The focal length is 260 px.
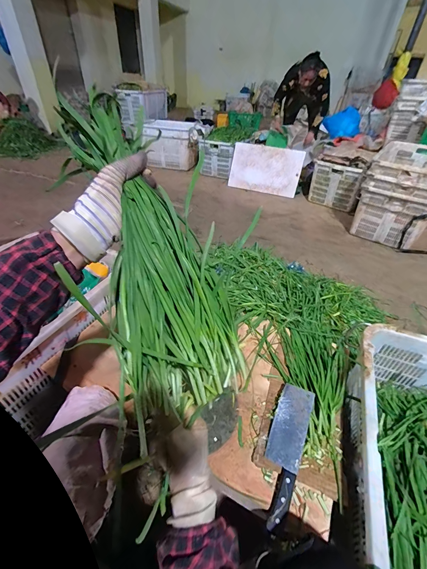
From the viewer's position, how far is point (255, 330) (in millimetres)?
774

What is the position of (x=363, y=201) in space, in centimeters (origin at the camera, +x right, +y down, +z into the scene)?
(91.7, -50.6, 157.6)

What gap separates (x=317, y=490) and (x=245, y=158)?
223.3cm

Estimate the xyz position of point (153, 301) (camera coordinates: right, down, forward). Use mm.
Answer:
(-77, 22, 334)

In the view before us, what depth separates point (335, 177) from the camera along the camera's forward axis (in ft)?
6.145

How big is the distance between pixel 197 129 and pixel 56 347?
2.249 m

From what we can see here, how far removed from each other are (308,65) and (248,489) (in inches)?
99.82

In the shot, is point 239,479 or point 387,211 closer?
point 239,479

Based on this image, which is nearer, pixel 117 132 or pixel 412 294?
pixel 117 132

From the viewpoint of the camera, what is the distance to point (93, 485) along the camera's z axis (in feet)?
1.455

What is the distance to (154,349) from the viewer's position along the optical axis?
0.320m

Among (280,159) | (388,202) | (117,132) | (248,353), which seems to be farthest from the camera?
(280,159)

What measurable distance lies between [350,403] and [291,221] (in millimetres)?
1397

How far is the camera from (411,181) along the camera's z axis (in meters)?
1.375

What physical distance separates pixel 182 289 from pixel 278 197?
6.606ft

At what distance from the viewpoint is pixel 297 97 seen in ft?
7.224

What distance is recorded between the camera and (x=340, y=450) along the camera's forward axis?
0.527 meters

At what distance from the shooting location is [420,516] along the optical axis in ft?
1.418

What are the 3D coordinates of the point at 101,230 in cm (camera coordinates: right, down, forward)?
(-14.0, -6.7, 32.1)

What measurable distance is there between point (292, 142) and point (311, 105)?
0.332m

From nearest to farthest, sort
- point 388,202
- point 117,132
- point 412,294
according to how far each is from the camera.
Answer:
point 117,132, point 412,294, point 388,202

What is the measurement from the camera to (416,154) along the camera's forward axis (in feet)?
5.426

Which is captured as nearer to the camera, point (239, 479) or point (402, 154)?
point (239, 479)
